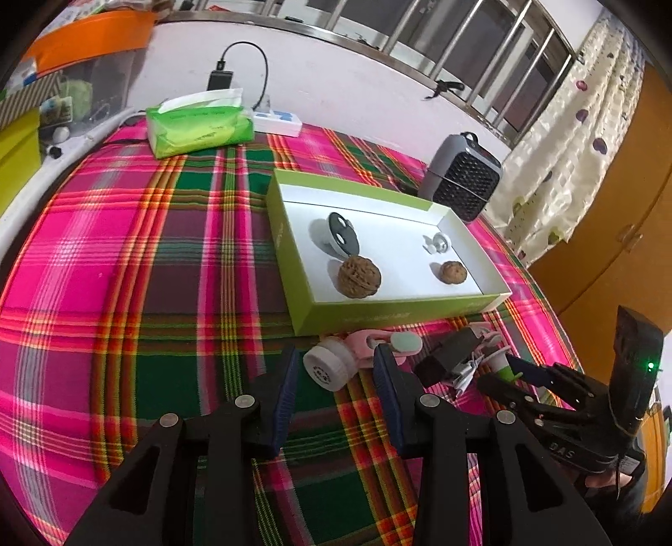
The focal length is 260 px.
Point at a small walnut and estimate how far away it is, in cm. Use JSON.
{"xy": [358, 274], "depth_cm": 17.6}
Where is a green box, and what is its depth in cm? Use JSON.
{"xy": [297, 196], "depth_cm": 23.7}
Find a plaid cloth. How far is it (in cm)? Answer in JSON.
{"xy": [143, 300], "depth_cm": 12.8}
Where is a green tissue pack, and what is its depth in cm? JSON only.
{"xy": [187, 124], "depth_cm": 22.8}
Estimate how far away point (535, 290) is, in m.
0.386
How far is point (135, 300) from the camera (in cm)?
12.5
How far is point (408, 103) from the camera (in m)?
0.494
